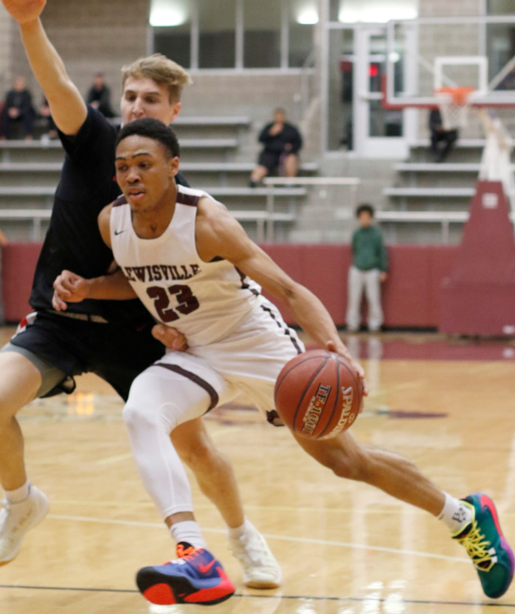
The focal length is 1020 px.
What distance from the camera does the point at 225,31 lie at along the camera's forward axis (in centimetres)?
2194

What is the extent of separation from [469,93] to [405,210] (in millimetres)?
3687

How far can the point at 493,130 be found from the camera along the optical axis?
1359 centimetres

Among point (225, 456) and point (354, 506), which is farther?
point (354, 506)

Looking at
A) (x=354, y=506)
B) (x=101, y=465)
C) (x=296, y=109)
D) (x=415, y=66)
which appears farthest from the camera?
(x=296, y=109)

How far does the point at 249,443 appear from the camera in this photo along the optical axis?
21.9 feet

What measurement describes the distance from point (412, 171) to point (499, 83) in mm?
3070

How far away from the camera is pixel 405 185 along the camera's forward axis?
18267 millimetres

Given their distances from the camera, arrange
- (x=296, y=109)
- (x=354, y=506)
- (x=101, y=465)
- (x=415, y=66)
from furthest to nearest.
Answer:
(x=296, y=109)
(x=415, y=66)
(x=101, y=465)
(x=354, y=506)

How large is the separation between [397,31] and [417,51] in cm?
50

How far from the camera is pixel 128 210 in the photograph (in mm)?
3610

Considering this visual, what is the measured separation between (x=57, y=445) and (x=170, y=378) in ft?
10.7

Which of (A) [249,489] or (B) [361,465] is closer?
(B) [361,465]

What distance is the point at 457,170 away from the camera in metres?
18.0

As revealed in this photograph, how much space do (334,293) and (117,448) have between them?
981 centimetres

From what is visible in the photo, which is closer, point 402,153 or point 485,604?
point 485,604

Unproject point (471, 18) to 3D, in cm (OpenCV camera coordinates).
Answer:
(318, -428, 1513)

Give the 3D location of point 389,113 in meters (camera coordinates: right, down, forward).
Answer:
(2.60, -3.83, 20.16)

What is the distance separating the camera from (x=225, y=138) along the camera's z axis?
2011 cm

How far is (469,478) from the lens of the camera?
18.4ft

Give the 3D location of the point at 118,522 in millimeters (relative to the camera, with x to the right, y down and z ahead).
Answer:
(-639, 988, 4664)

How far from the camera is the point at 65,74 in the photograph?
3.69 m

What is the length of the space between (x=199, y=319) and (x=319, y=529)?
53.6 inches
